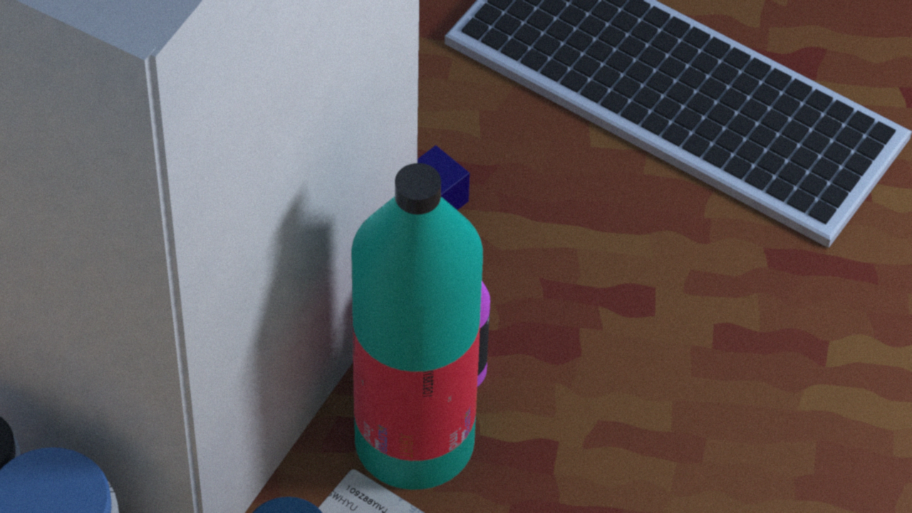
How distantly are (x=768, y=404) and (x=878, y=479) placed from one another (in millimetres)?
100

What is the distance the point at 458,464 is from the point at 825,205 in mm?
369

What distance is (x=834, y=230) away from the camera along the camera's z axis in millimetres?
2180

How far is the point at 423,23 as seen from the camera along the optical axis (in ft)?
7.59

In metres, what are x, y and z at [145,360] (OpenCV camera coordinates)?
(-0.200, 0.067, 1.822)

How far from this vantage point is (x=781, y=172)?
220.7cm

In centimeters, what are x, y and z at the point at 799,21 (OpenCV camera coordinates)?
(28.1, -19.2, 232.1)

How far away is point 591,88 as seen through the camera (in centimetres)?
225.3

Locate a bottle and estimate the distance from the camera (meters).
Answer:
(415, 334), 1.891 meters

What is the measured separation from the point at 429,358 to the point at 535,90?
41.4 cm

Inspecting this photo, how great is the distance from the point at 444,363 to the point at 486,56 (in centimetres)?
42.2

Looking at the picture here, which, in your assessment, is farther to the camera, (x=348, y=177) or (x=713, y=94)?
(x=713, y=94)

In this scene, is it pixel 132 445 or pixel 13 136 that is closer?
pixel 13 136

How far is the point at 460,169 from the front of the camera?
2178 mm

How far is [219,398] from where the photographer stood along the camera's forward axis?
188.9cm

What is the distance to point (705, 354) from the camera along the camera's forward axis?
6.978ft

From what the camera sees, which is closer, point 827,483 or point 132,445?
point 132,445

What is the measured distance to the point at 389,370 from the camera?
76.07 inches
